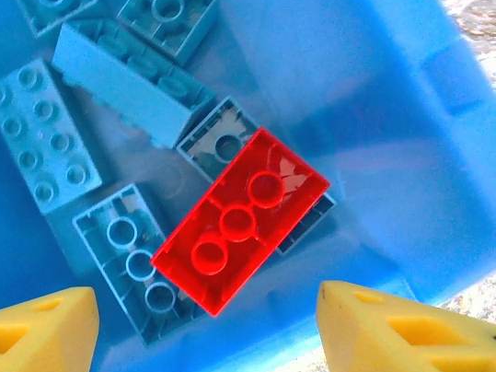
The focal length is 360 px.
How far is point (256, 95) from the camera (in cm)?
17.0
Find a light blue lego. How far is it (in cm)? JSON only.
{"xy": [171, 10], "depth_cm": 15.9}
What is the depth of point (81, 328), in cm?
8.3
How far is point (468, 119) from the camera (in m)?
0.06
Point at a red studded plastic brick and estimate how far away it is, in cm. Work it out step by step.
Location: (268, 188)
Edge pixels: (183, 289), (296, 155)
Size in the image = sqrt((296 - 183)**2 + (289 - 155)**2) = 175 px
Actual size ~ 6.2 cm
Distance = focal length * actual size / size in the image = 360 * 6.2 / 175 = 12.8 cm
